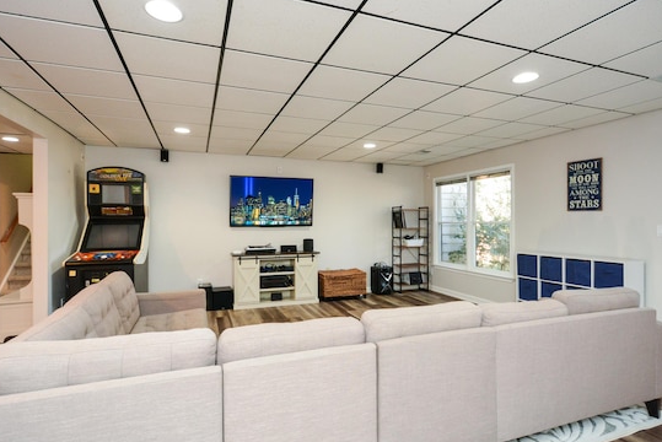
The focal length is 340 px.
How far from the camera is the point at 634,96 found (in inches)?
125

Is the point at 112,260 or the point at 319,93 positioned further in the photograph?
the point at 112,260

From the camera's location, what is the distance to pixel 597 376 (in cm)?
218

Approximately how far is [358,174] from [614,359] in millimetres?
4859

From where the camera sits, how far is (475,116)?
146 inches

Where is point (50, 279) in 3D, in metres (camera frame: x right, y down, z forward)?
(-3.09, 0.64, 3.67)

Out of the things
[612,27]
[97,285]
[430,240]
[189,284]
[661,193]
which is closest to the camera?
[612,27]

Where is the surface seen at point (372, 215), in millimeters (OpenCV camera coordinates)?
(807, -108, 6667)

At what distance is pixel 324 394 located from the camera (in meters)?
1.53

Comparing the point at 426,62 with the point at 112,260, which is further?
the point at 112,260

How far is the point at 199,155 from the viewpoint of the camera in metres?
5.53

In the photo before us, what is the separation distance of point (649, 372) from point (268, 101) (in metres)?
3.58

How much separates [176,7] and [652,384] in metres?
3.79

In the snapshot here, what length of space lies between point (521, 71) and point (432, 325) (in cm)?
207

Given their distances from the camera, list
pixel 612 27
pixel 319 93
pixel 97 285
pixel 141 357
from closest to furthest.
pixel 141 357, pixel 612 27, pixel 97 285, pixel 319 93

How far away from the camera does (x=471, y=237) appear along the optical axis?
5970 mm

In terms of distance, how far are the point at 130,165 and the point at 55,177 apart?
1.41 metres

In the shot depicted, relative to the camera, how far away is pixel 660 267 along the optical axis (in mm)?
3576

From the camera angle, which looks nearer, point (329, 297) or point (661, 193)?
point (661, 193)

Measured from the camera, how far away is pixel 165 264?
210 inches

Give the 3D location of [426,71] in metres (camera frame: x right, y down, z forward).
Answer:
(0.72, -1.13, 2.59)

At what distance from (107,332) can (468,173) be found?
5526 millimetres

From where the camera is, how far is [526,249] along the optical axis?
496 centimetres
